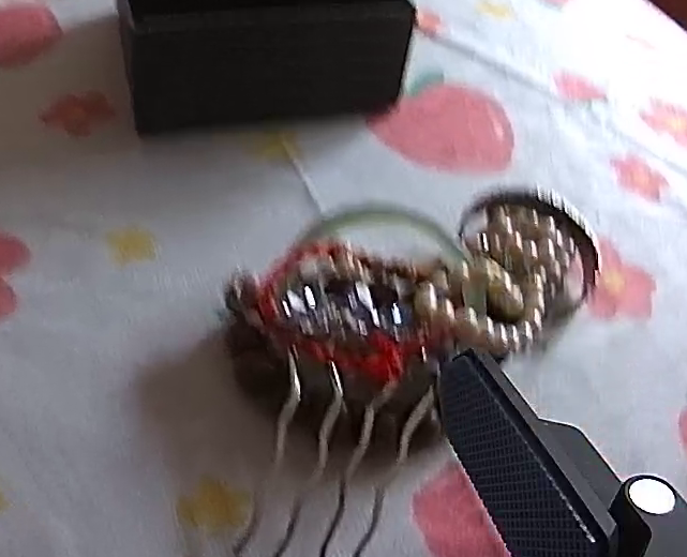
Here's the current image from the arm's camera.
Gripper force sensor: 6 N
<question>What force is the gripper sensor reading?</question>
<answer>6 N</answer>
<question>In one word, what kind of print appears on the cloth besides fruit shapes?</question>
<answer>Floral</answer>
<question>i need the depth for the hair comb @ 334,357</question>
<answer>7.6 in.</answer>
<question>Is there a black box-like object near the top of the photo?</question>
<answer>Yes, there is.</answer>
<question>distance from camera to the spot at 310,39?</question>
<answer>10.4 in.</answer>
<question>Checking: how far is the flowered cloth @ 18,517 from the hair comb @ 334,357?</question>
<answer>4.0 in.</answer>
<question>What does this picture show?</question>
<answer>A black gripper finger reaches toward a pile of beaded jewelry with wavy metal prongs, lying on a printed white cloth near a dark box.</answer>
